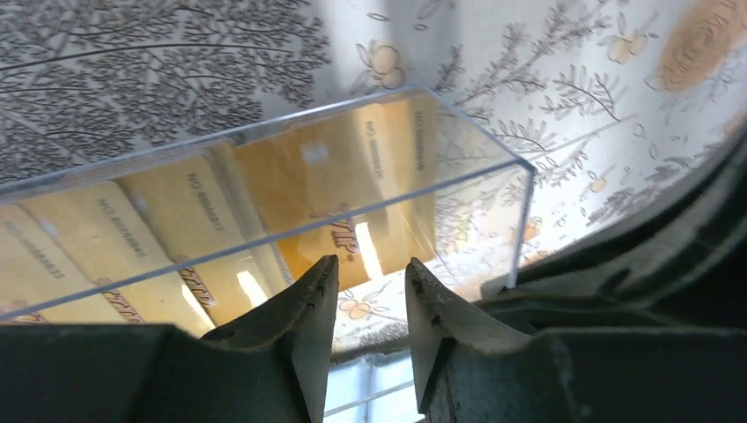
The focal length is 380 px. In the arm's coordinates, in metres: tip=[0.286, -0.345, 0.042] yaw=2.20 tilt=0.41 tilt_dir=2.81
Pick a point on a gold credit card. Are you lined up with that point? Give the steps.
Gold credit card: at (174, 191)
Spot straight below the gripper: (352, 229)
Offset right in the image ≈ -0.062 m
Offset up in the image ≈ 0.035 m
Image right, in the arm's axes = (cos(yaw), sin(yaw)) = (cos(2.20), sin(2.20)) = (-0.589, 0.808)
Image up, in the arm's axes = (-sin(yaw), cos(yaw)) = (-0.808, -0.589)
Move = offset right * image right + offset up * image up = -0.062 * (-0.589, 0.808) + 0.035 * (-0.808, -0.589) = (0.008, -0.071) m
New position = tip + move = (0.286, -0.345) + (0.008, -0.071) = (0.294, -0.416) m
Length of the move = sqrt(0.008^2 + (-0.071)^2) = 0.071 m
Lined up (within 0.02 m)? 0.071 >= 0.02, so no
